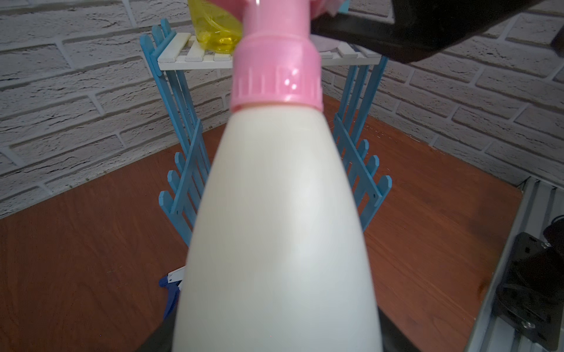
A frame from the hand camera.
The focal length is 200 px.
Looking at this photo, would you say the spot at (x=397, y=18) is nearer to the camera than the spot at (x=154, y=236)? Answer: Yes.
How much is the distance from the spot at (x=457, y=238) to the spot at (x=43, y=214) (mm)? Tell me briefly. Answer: About 855 millimetres.
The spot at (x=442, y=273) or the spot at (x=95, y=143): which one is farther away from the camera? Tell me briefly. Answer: The spot at (x=95, y=143), it's more distant.
